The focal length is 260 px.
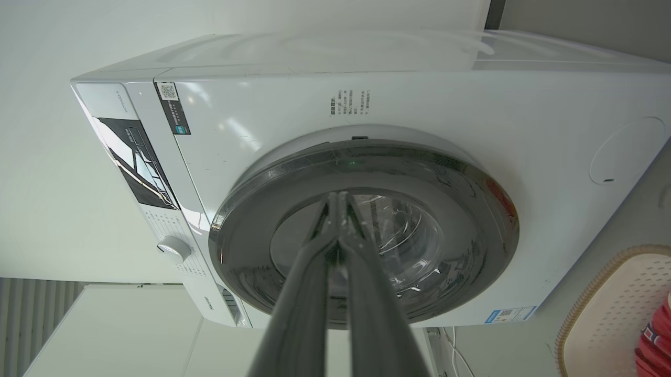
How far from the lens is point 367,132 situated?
1.013 ft

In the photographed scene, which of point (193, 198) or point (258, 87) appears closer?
point (258, 87)

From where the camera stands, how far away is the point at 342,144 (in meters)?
0.291

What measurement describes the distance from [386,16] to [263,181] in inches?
30.81

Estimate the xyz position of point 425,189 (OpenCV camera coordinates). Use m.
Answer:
(0.123, 0.005, 0.345)

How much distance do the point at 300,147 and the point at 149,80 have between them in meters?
0.191

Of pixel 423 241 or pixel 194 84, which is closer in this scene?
pixel 194 84

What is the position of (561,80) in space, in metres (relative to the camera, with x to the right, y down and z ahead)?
(0.280, -0.129, 0.305)

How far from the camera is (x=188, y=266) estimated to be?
528 mm

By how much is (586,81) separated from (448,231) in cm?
26.3

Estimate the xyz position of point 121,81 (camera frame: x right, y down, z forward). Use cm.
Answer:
(-25.2, -12.4, 29.9)

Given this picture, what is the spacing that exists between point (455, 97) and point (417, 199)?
14.2 centimetres

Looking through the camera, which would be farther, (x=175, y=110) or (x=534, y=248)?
(x=534, y=248)

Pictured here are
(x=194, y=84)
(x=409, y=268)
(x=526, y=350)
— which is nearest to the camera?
(x=194, y=84)

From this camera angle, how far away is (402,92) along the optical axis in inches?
12.07

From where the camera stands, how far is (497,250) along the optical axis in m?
0.412

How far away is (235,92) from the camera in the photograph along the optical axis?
0.991 feet

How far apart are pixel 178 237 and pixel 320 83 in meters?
0.388

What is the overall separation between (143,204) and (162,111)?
209 millimetres

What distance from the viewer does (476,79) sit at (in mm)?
301

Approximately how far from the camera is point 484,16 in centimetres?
81.9

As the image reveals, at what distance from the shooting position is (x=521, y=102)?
1.049 ft

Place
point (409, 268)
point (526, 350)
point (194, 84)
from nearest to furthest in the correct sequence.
point (194, 84) → point (409, 268) → point (526, 350)
